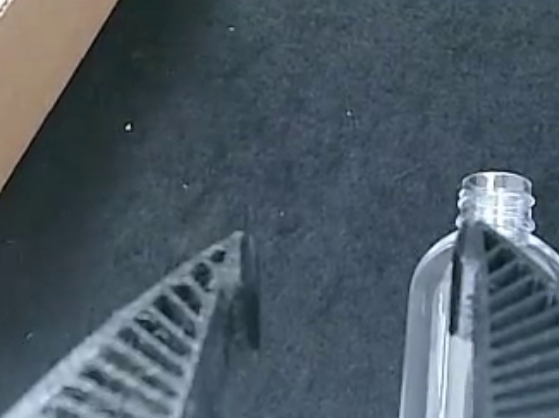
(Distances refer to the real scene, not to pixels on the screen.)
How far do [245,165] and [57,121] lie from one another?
6.2cm

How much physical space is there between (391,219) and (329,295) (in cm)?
2.9

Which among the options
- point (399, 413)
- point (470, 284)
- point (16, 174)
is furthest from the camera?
point (16, 174)

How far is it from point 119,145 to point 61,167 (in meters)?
0.02

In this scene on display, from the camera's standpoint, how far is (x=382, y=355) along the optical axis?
21.6 centimetres

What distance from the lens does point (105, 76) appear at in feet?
0.82

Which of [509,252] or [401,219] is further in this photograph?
[401,219]

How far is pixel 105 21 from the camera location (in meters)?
0.26

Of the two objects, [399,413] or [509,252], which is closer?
[509,252]

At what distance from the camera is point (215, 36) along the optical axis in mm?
251

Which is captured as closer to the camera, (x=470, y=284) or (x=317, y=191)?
(x=470, y=284)

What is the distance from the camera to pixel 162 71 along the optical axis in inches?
9.80

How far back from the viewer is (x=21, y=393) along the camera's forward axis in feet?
0.73

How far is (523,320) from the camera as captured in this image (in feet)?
0.35

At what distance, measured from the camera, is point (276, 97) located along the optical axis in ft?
0.80

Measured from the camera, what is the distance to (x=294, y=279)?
0.737 feet

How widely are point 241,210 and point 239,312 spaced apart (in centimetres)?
11.3

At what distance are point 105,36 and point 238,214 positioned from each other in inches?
2.99

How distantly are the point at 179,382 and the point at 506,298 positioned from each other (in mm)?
47

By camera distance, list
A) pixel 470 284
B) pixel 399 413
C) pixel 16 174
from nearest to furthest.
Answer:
1. pixel 470 284
2. pixel 399 413
3. pixel 16 174

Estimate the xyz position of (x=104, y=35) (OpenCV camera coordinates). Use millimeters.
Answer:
(-57, -57, 255)

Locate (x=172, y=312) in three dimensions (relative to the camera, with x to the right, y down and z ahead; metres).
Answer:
(-0.015, 0.014, 0.112)

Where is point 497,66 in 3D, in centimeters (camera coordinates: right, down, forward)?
(6.8, -4.4, 23.7)
